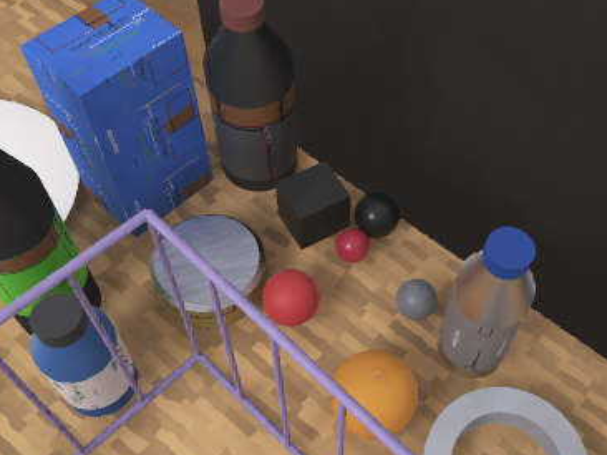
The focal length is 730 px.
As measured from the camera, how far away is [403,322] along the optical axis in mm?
559

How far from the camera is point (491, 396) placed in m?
0.50

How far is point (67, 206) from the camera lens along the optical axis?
1.992 feet

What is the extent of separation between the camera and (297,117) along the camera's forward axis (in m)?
1.04

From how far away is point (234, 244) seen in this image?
56.1 cm

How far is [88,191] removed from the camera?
24.62 inches

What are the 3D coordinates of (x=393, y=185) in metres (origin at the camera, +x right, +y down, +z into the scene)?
(0.123, -0.057, 0.984)

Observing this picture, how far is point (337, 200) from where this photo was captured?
0.57 metres

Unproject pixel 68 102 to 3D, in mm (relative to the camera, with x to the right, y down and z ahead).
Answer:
(-151, -81, 497)

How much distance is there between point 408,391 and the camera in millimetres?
480

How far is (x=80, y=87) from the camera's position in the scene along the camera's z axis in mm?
475

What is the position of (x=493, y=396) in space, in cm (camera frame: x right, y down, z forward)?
(13.3, 11.8, 50.0)
